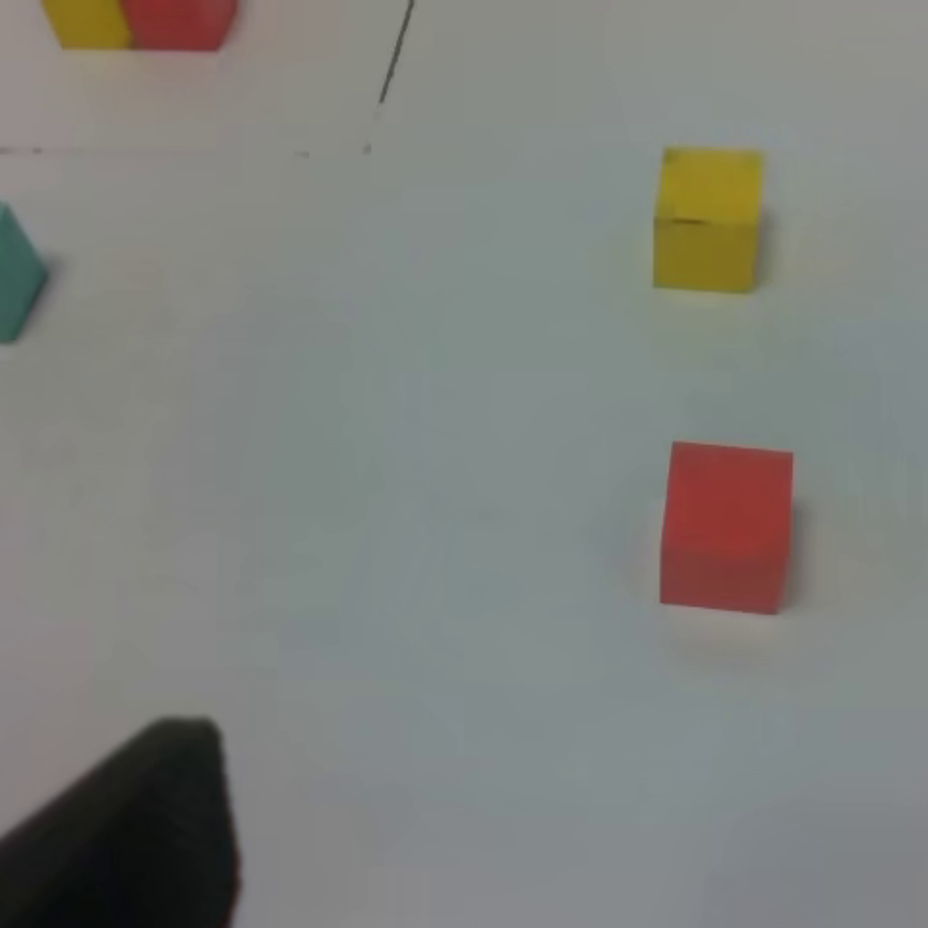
the red cube at (727,528) distance from fingertips ... 253 millimetres.
end effector tip to the yellow cube at (708,217) distance ... 356 millimetres.
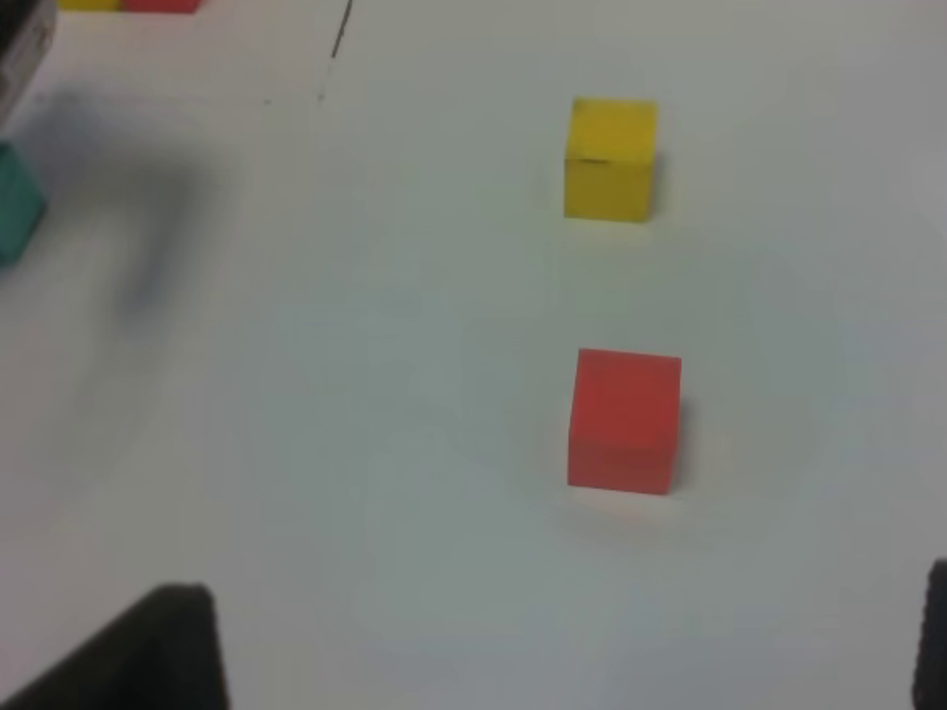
the red block at (623,420) distance from fingertips ... 253 millimetres.
end effector tip to the yellow block at (610,159) distance ... 355 millimetres.
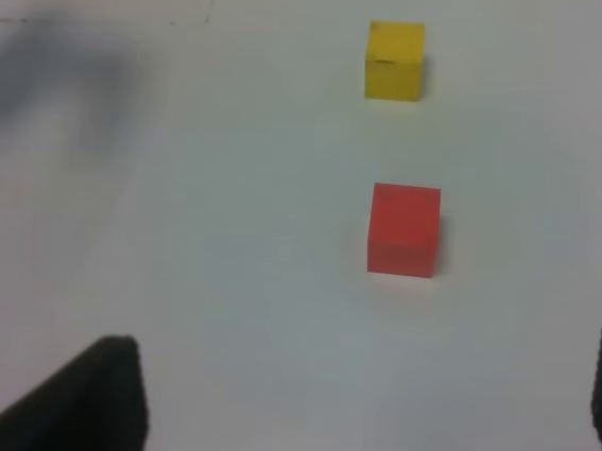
the red cube at (403,228) distance from fingertips ... 253 millimetres.
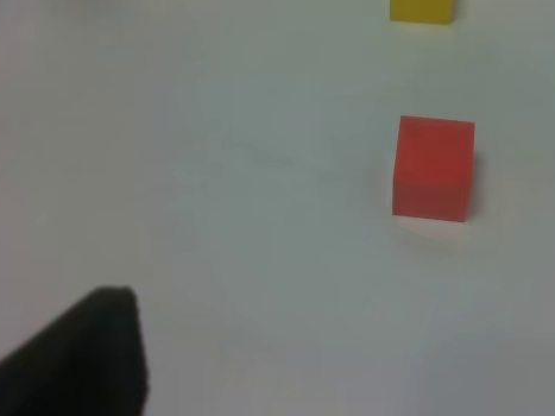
the red cube at (434,168) distance from fingertips ... 253 millimetres.
